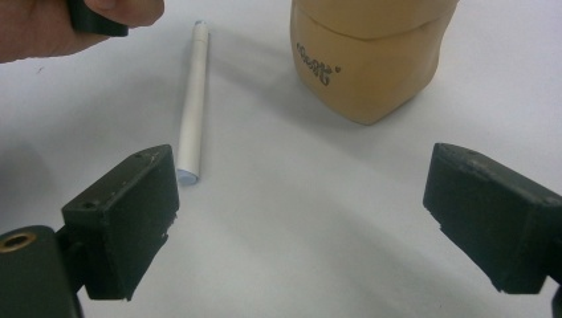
depth order the cup located at (367,56) vs pixel (240,117) - farther: pixel (240,117)
depth order pixel (483,227) vs pixel (253,117) - farther: pixel (253,117)
depth order pixel (411,121) vs pixel (512,264) - farther: pixel (411,121)
depth order pixel (161,166) vs pixel (240,202) - farther: pixel (240,202)
range the cup located at (367,56) to pixel (240,117): 8.8 centimeters
